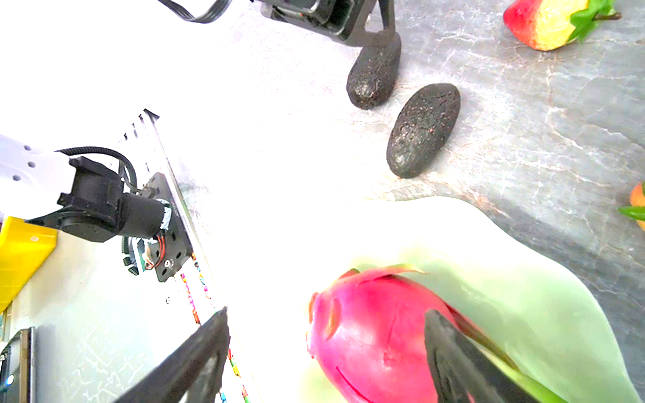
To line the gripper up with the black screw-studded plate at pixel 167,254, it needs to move 9.9 inches left.
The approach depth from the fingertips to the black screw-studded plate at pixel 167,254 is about 8.8 inches.
